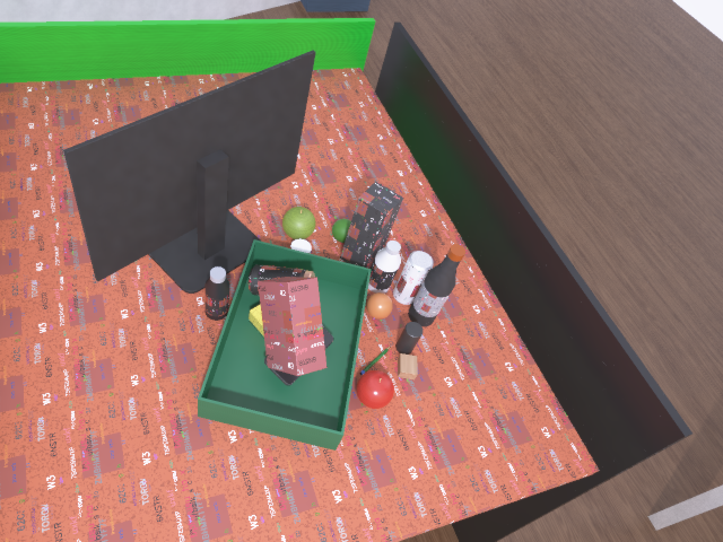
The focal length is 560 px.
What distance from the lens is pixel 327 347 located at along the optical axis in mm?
1118

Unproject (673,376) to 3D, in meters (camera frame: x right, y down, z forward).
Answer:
(1.351, 0.459, 2.546)

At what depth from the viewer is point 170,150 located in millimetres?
940

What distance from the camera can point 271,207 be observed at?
1.36 meters

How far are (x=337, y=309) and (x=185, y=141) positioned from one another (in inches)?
18.76

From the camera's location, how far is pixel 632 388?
114.2cm

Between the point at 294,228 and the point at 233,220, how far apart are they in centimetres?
15.1

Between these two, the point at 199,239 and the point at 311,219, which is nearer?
the point at 199,239

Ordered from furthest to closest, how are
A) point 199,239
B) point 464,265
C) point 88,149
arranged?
point 464,265 → point 199,239 → point 88,149

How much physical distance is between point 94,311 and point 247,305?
1.001 ft

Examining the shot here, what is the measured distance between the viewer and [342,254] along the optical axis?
1.30 metres

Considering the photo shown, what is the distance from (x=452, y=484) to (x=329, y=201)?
72.3cm

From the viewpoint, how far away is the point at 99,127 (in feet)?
4.59

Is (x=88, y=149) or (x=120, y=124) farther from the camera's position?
(x=120, y=124)

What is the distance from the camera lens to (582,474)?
3.666 ft

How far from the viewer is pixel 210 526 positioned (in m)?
0.90

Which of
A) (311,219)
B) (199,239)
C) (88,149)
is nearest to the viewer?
(88,149)

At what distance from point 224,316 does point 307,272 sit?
7.78 inches

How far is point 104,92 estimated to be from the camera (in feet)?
4.86

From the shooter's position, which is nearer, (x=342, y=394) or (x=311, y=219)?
(x=342, y=394)

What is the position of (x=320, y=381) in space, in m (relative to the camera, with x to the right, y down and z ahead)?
(-0.083, 0.217, 1.105)

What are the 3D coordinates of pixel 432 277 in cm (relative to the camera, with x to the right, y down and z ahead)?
(14.0, 1.2, 114.0)

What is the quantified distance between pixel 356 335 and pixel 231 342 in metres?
0.25
